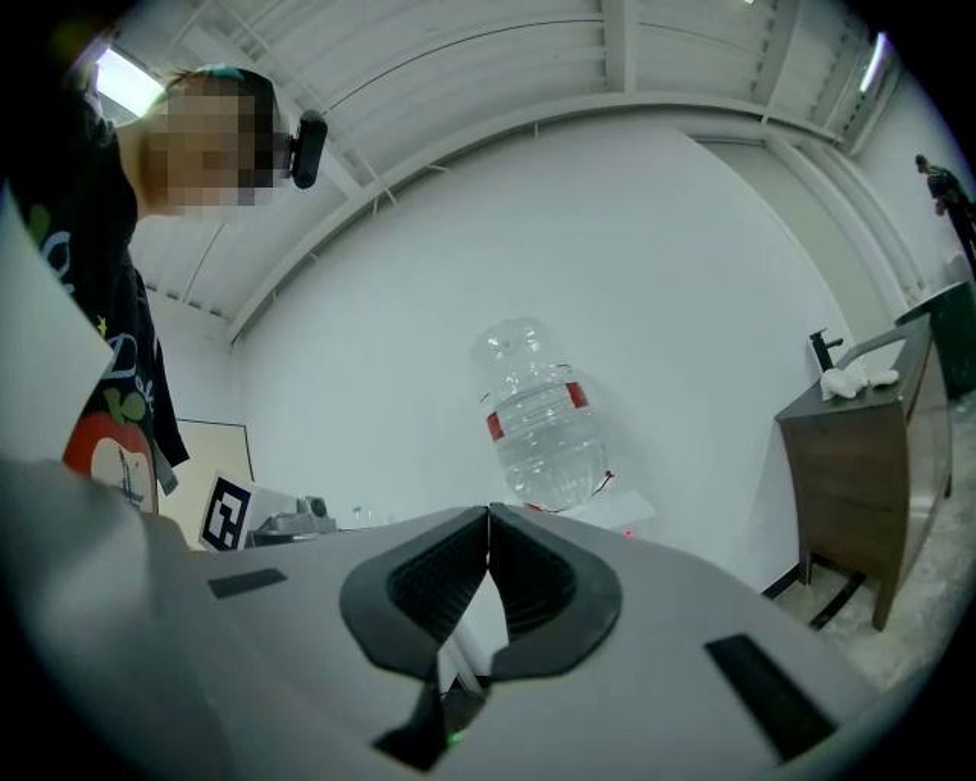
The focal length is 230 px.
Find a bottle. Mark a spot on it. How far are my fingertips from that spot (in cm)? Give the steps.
Where the fingertips would meet: at (475, 496), depth: about 10.7 cm
Bottle: at (543, 432), depth: about 45.0 cm
Forward = object depth - fingertip depth = 45.0 - 10.7 = 34.3 cm
Right of the fingertips: about 11.5 cm
Down from the fingertips: about 3.5 cm
Distance = sqrt(forward^2 + right^2 + down^2) = sqrt(34.3^2 + 11.5^2 + 3.5^2) = 36.3 cm
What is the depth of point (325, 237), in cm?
126.4
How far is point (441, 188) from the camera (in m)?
1.093
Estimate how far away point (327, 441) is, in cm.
96.5
